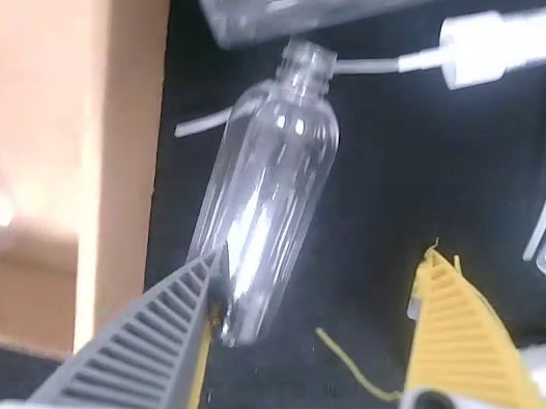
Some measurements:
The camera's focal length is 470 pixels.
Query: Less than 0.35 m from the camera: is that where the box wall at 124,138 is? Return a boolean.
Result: true
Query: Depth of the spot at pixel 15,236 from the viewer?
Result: I'd estimate 0.240 m.
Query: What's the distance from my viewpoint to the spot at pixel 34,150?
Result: 0.228 m from the camera.
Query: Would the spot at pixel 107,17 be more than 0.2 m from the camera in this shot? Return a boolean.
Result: false
